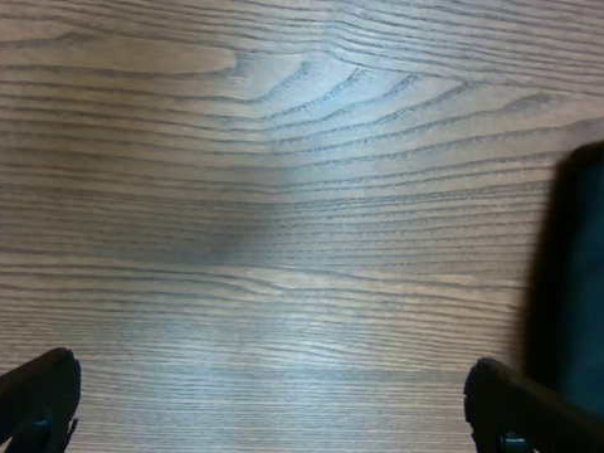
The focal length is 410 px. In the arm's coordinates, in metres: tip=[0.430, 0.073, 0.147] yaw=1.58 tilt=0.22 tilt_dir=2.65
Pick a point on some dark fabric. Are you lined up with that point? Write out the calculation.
Dark fabric: at (603, 318)
Where the gripper would land: (246, 217)
Offset right in the image ≈ 0.237 m
Offset up in the image ≈ -0.068 m
Image right, in the arm's axes = (cos(yaw), sin(yaw)) = (cos(1.58), sin(1.58)) = (-0.009, 1.000)
Image up, in the arm's axes = (-sin(yaw), cos(yaw)) = (-1.000, -0.009)
Move = offset right * image right + offset up * image up = 0.237 * (-0.009, 1.000) + (-0.068) * (-1.000, -0.009) = (0.066, 0.238) m
Goal = tip + move = (0.430, 0.073) + (0.066, 0.238) = (0.496, 0.311) m
Distance to move = sqrt(0.066^2 + 0.238^2) = 0.247 m
Lined up (within 0.02 m)? 0.247 >= 0.02, so no
